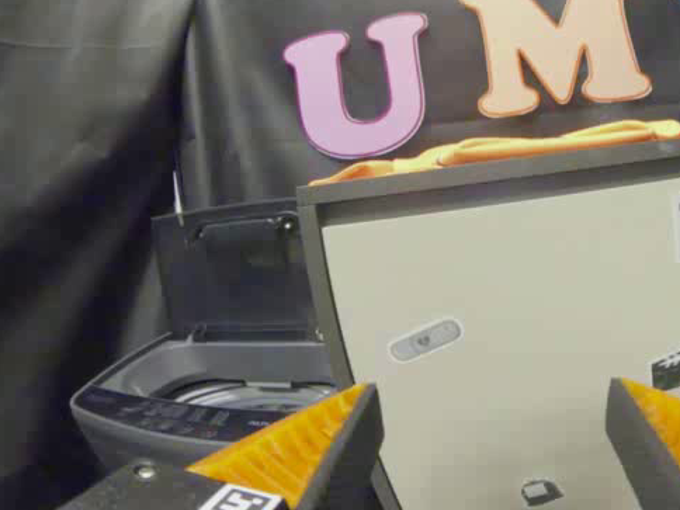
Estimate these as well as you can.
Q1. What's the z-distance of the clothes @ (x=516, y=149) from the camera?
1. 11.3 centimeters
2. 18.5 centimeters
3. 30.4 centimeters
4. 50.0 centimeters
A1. 3

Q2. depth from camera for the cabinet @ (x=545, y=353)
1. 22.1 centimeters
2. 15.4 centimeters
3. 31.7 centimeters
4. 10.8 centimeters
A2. 3

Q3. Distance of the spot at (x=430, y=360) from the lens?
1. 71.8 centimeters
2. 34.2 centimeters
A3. 2

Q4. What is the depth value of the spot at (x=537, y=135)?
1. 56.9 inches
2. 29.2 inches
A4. 2

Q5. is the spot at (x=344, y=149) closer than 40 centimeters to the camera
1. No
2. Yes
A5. 1

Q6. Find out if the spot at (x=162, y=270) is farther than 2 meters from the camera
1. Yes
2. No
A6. 2

